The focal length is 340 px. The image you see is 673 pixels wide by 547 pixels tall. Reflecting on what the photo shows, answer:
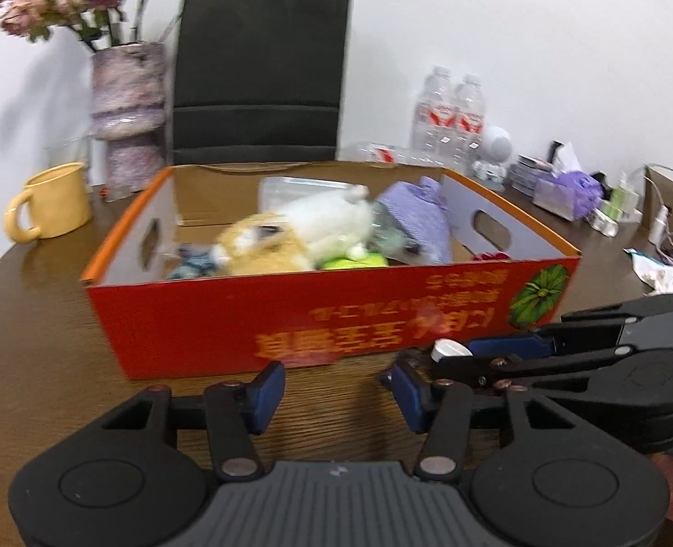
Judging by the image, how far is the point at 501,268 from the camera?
19.0cm

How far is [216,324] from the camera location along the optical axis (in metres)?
0.162

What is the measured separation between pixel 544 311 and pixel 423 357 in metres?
0.116

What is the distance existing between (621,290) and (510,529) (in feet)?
1.468

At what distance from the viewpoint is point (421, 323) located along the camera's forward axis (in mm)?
199

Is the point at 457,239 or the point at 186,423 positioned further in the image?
the point at 457,239

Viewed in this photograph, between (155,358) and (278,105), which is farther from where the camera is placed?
(278,105)

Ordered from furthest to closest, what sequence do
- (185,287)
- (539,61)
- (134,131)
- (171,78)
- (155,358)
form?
1. (539,61)
2. (171,78)
3. (134,131)
4. (155,358)
5. (185,287)

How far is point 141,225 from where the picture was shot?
224 millimetres

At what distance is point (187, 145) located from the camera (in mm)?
438

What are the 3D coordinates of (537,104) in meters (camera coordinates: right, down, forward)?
(0.470, -0.404, 0.620)

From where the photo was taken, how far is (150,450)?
57 millimetres

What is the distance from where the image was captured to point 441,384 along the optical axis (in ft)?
0.329

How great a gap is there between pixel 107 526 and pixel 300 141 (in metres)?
0.505

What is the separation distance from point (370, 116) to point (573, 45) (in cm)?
59.5

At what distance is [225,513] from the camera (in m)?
0.044

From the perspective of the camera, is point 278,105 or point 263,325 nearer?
point 263,325

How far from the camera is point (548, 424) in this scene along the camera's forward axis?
0.238 feet

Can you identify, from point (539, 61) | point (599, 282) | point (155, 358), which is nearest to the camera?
point (155, 358)

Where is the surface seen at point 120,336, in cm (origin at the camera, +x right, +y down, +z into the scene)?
(-11.5, 3.2, 15.2)

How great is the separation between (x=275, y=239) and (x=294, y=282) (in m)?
0.055

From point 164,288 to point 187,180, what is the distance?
0.749 feet

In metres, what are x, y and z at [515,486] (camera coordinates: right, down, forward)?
(0.033, 0.039, 0.047)
